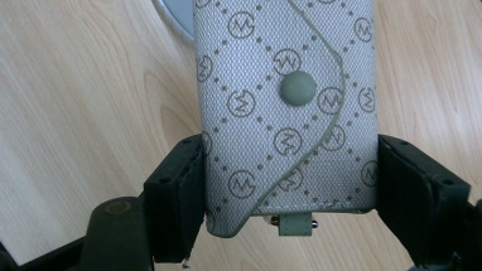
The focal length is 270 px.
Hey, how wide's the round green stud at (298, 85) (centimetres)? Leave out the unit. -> 1.0
